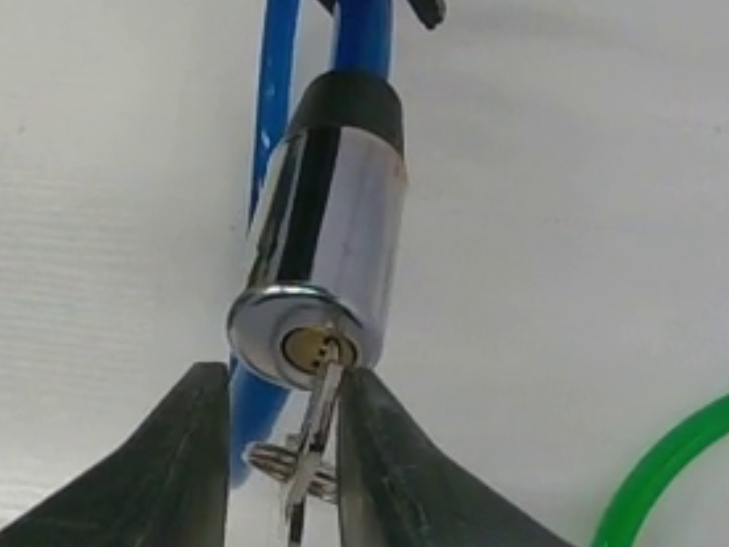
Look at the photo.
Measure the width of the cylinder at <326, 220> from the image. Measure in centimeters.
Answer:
2.4
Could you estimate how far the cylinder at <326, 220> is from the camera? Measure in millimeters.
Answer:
164
